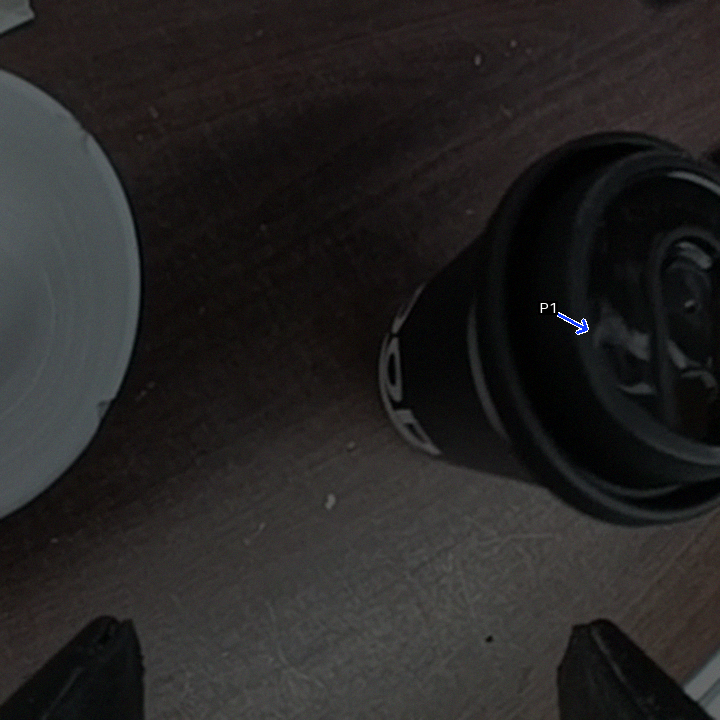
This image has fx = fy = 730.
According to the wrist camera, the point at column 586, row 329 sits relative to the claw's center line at 2.4 cm up.
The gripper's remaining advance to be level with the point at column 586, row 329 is 5.6 cm.
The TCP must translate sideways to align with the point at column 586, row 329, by 4.4 cm right.
